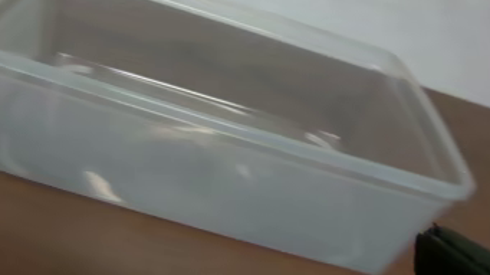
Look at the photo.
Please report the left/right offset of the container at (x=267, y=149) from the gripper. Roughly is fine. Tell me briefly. Measured left/right from the fingertips, the container at (x=267, y=149) sits 0.04 m to the right.
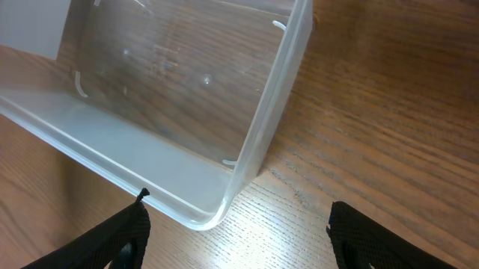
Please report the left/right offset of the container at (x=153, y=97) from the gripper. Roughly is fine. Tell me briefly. Measured left/right from the fingertips, the container at (x=153, y=97) sits 0.10 m to the left.
